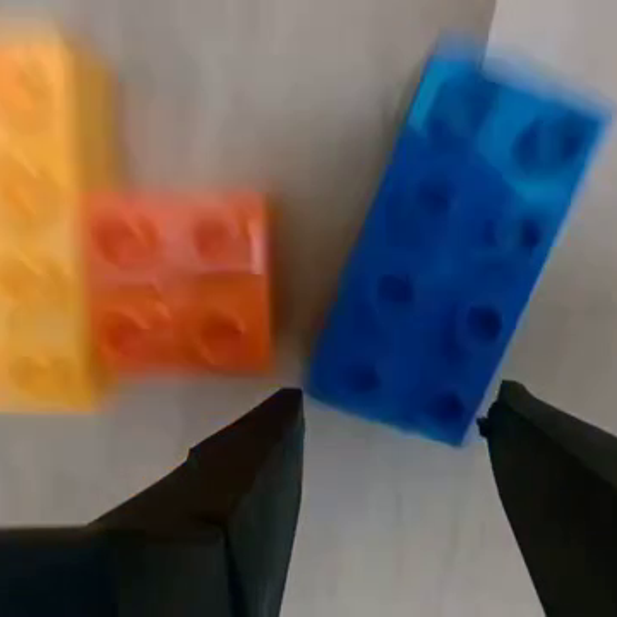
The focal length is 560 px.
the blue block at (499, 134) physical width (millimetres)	31
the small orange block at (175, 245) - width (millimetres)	30
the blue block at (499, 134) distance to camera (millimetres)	91
